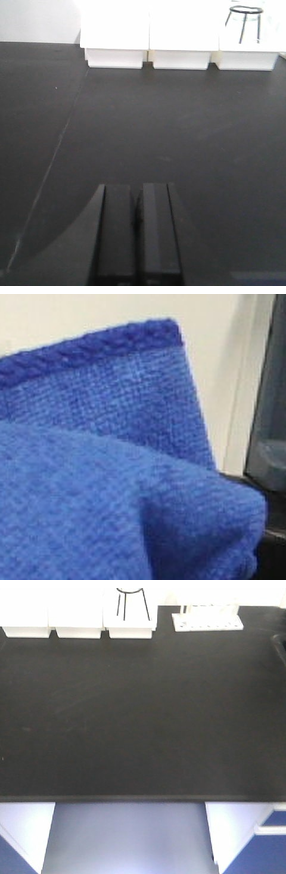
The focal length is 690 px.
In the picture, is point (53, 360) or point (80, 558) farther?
point (53, 360)

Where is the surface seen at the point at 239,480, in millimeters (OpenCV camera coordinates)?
(126, 57, 927)

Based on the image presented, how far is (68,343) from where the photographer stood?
114mm

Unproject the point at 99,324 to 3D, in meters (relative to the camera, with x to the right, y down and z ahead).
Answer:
(-0.055, -0.142, 0.878)

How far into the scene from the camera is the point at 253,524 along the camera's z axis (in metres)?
0.115

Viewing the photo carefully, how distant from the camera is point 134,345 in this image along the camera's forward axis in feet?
0.382

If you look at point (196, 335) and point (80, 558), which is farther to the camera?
point (196, 335)

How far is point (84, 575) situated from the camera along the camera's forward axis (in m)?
0.090

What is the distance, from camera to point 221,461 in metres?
0.952

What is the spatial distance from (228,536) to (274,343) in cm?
80.1

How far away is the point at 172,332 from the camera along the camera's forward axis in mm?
121

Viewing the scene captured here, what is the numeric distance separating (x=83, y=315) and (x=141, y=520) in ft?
2.649

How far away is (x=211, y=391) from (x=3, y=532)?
2.785 ft

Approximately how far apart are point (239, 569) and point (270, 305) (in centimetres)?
80.5

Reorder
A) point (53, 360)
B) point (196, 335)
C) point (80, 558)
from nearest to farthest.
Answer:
point (80, 558) → point (53, 360) → point (196, 335)

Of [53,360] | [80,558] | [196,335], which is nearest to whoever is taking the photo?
[80,558]

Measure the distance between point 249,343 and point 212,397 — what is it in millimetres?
83

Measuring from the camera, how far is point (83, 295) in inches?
34.61

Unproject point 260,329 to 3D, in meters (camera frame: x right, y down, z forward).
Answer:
(0.144, -0.133, 0.897)

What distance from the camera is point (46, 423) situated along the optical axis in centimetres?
11.0

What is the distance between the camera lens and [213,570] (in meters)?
0.112

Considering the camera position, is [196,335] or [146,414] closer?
[146,414]
